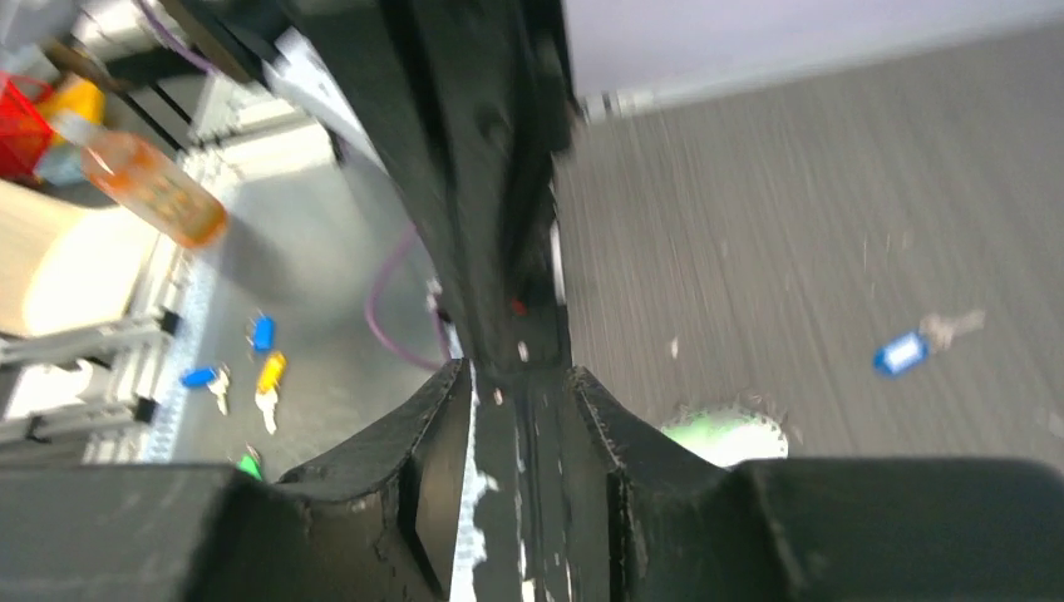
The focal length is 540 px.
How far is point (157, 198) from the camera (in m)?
0.656
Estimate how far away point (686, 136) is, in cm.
63.2
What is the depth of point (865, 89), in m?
0.601
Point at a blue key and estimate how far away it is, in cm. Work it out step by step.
Pixel: (902, 354)
Edges: (876, 369), (926, 340)
Size in pixels = sqrt((926 - 876)^2 + (369 - 340)^2) = 58 px
Actual size: about 5.1 cm
Distance = focal length * actual size / size in pixels = 540 * 5.1 / 58 = 47.5 cm
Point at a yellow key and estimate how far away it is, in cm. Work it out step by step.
Pixel: (275, 364)
Edges: (261, 393), (281, 352)
Size in pixels = sqrt((281 - 261)^2 + (393 - 352)^2) = 46 px
Actual size: about 5.0 cm
Distance = focal length * actual size / size in pixels = 540 * 5.0 / 46 = 58.7 cm
